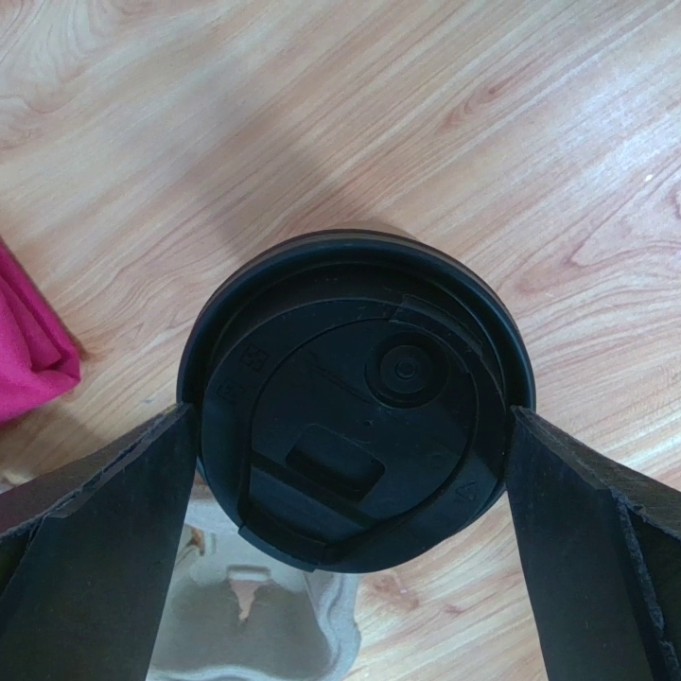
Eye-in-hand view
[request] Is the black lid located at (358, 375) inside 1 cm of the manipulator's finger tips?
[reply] no
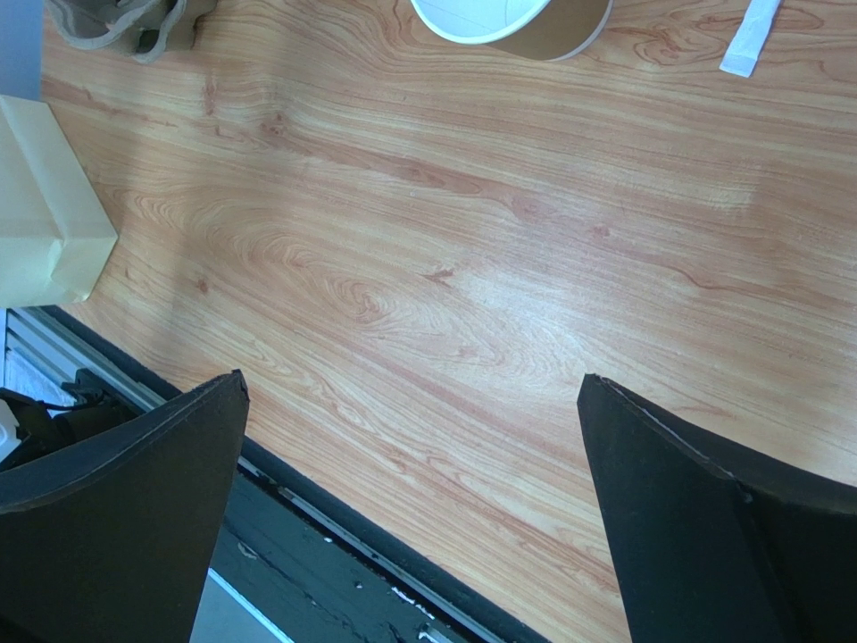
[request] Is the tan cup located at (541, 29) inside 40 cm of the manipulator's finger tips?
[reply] yes
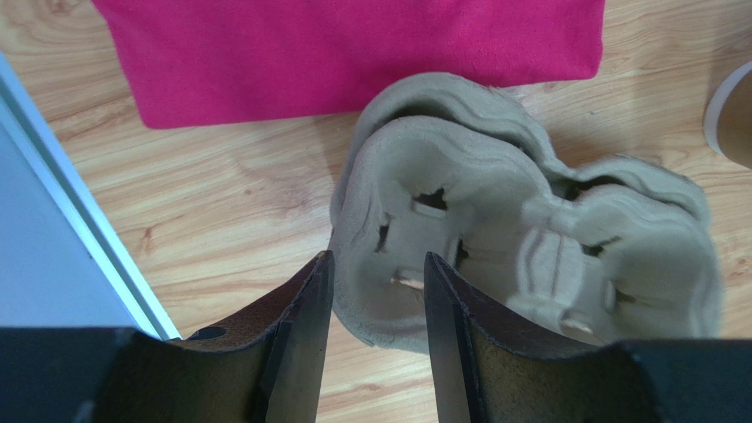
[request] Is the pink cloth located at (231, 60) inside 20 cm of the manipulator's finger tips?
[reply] yes
